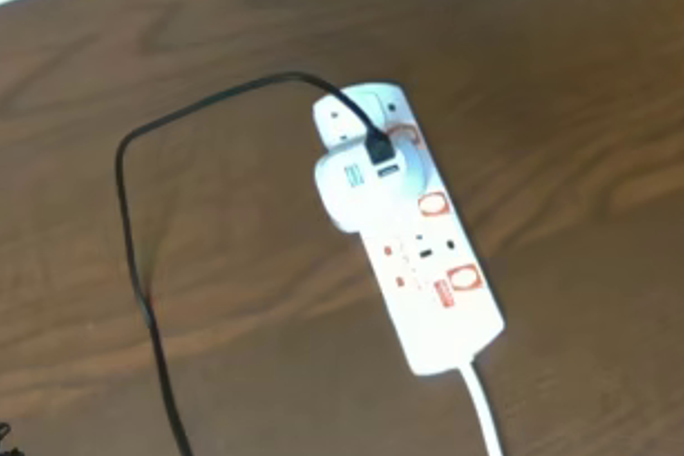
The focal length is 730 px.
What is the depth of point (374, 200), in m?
0.46
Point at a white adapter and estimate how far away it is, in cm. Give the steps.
Pixel: (387, 202)
Endpoints: (348, 111), (460, 364)
Apparent size = sqrt((460 - 348)**2 + (364 - 111)**2) = 277 px
Actual size ~ 18.7 cm
Depth = focal length * actual size / apparent size = 730 * 18.7 / 277 = 49.3 cm
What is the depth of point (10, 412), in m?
0.49
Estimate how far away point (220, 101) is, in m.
0.56
